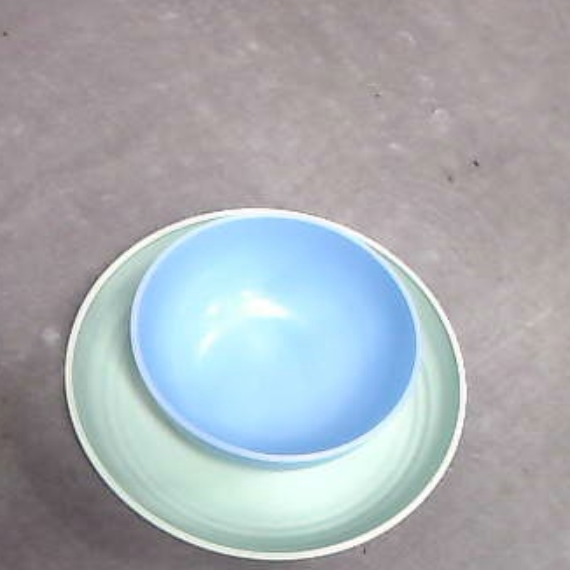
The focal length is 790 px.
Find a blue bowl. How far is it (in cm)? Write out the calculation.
Location: (277, 329)
Endpoints: (191, 233), (357, 441)
Size in pixels = sqrt((357 - 191)^2 + (441 - 233)^2) = 266 px
Real size: about 13.4 cm
Distance = focal length * real size / size in pixels = 790 * 13.4 / 266 = 39.8 cm
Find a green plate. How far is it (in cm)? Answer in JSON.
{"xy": [222, 504], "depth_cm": 37.6}
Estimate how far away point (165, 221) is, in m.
0.461
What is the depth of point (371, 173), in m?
0.499
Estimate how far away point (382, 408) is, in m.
0.396
